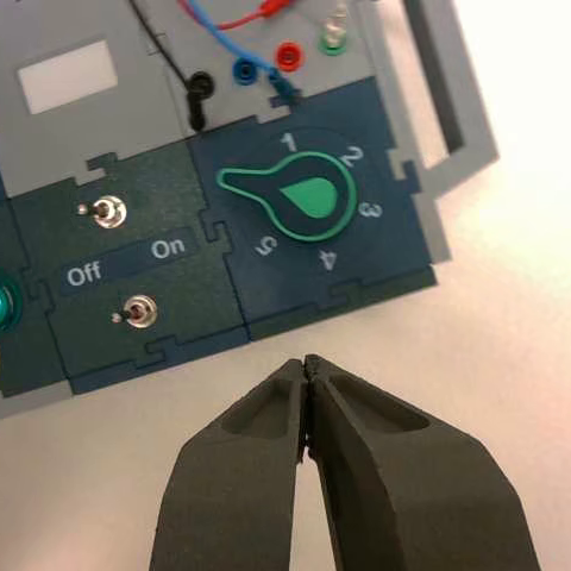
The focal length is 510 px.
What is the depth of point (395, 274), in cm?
25.6
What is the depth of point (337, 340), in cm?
34.6
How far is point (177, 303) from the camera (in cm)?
26.2
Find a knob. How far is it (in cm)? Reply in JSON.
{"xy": [299, 198], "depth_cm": 23.6}
